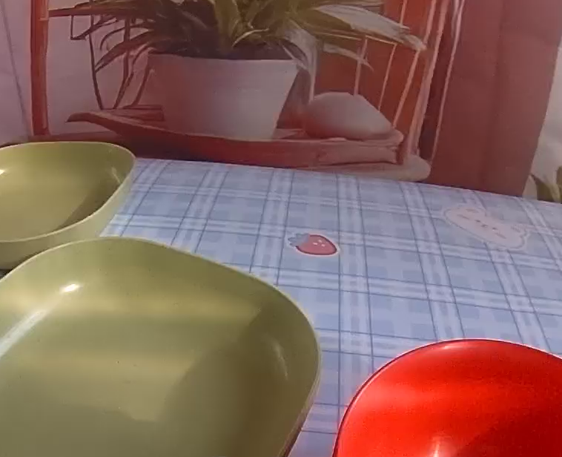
**Question:** camera to point (12,128) distance pls
(Unit: cm)
**Answer:** 57.1cm

**Question:** camera to the red bowl @ (510,441) distance pls
(Unit: cm)
**Answer:** 18.9cm

**Question:** camera to point (167,226) distance pls
(Unit: cm)
**Answer:** 36.2cm

**Question:** camera to point (467,250) distance pls
(Unit: cm)
**Answer:** 36.2cm

